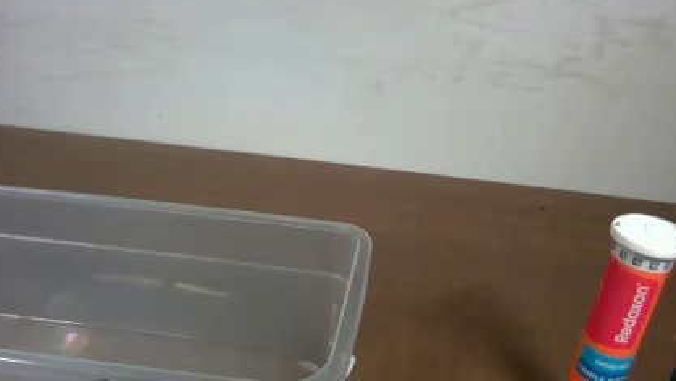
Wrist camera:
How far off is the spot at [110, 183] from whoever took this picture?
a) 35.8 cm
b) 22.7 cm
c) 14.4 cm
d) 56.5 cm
d) 56.5 cm

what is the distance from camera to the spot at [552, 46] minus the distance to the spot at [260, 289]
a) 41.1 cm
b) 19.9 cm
b) 19.9 cm

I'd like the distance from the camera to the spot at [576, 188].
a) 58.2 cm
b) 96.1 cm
a) 58.2 cm

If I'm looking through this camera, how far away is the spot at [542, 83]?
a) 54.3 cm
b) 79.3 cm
a) 54.3 cm

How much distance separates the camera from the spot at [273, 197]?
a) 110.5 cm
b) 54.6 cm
b) 54.6 cm

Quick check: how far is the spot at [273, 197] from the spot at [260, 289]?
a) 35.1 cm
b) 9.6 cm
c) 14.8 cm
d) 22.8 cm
d) 22.8 cm

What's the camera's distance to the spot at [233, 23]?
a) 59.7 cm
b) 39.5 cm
a) 59.7 cm

